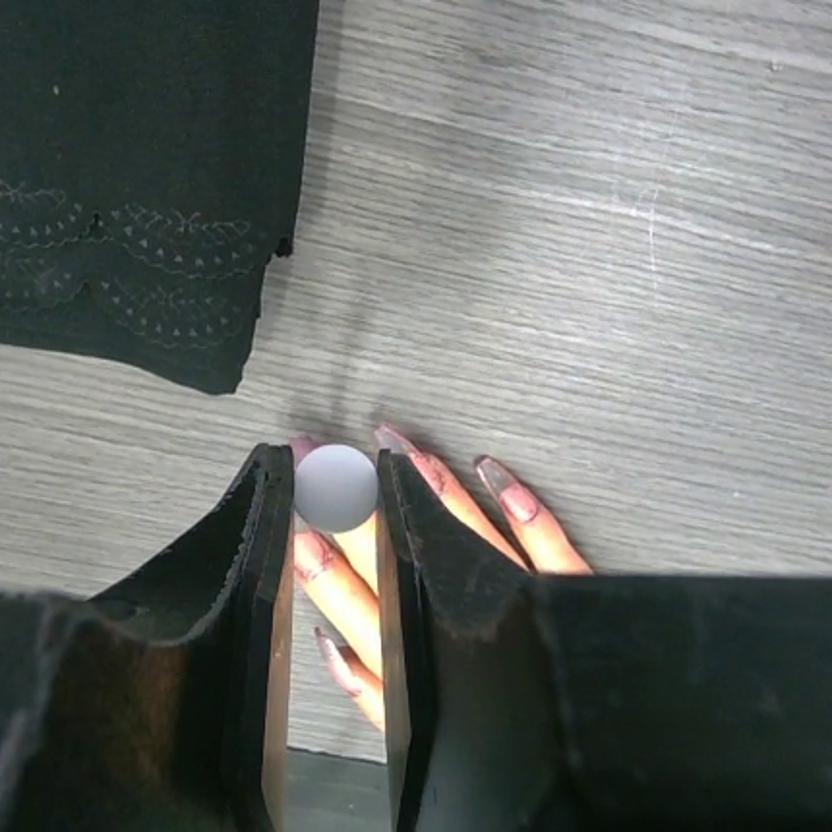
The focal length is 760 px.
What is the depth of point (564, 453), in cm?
20.1
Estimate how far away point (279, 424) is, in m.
0.199
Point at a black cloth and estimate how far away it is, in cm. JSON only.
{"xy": [22, 120], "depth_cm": 14.7}
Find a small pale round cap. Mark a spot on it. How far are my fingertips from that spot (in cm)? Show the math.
Where the fingertips would meet: at (334, 465), depth ≈ 14.9 cm
Small pale round cap: at (335, 478), depth ≈ 14.9 cm
Forward = object depth − fingertip depth = 14.9 − 14.9 = 0.0 cm
Right of the fingertips ≈ 0.0 cm
Down from the fingertips ≈ 0.3 cm
Total distance = √(forward² + right² + down²) = √(0.0² + 0.0² + 0.3²) = 0.3 cm
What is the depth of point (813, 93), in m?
0.150
